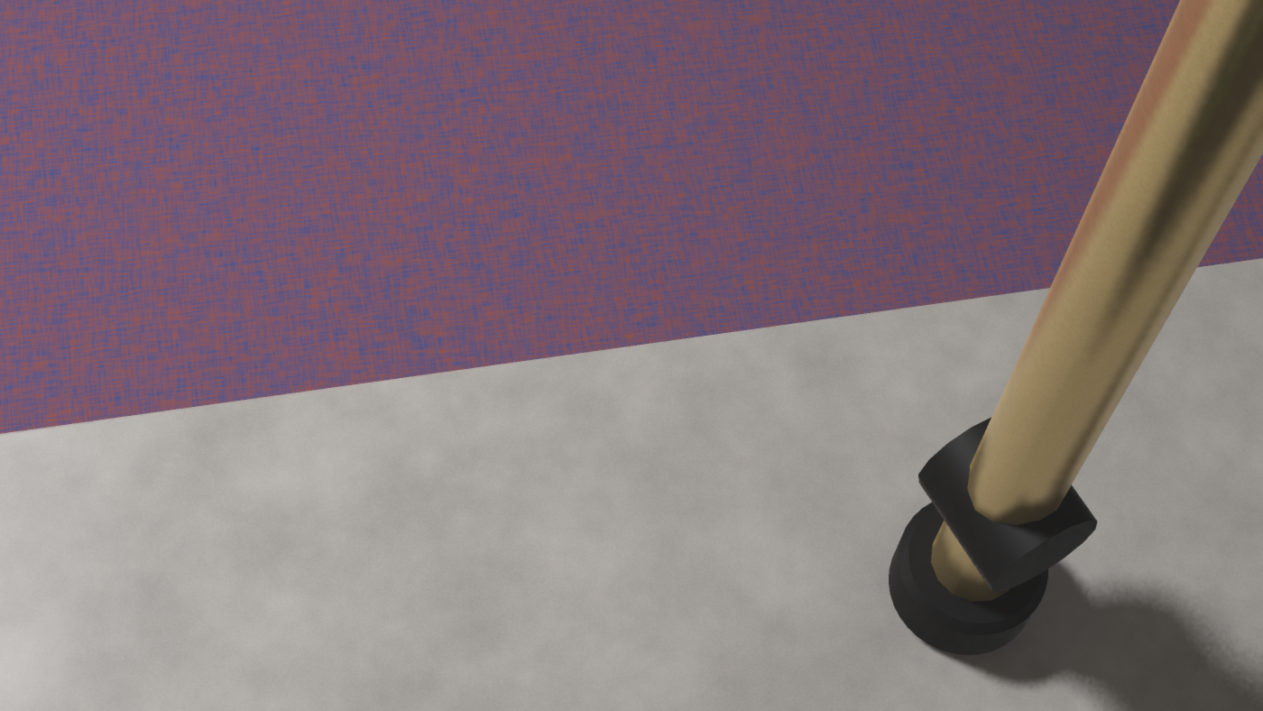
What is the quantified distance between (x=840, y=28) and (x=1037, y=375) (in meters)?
1.20

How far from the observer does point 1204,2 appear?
51.2 cm

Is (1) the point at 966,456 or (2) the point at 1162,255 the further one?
(1) the point at 966,456

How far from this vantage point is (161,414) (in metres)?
0.94

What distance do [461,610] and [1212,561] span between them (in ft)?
1.17

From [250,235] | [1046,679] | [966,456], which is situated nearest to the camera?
[966,456]

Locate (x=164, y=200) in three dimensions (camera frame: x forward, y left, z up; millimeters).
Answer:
(1737, 415, 137)

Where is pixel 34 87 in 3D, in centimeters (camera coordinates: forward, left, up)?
(178.7, 54.5, 24.5)

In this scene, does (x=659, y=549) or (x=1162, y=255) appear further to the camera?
(x=659, y=549)

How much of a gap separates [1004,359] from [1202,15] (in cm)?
46.8

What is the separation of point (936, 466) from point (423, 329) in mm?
926

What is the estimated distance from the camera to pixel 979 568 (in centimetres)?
81.7

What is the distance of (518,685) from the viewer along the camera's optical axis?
2.900 feet

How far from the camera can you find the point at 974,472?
2.605 ft

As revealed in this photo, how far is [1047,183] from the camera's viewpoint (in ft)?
5.87

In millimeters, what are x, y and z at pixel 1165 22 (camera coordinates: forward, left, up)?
(1880, -513, 320)

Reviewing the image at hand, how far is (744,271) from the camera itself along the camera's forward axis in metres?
1.73

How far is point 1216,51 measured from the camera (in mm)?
518

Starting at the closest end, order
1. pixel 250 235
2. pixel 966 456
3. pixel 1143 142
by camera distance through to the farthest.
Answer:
pixel 1143 142 → pixel 966 456 → pixel 250 235

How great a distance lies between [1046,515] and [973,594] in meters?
0.09

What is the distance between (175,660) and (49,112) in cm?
101.4

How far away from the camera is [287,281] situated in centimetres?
170.4
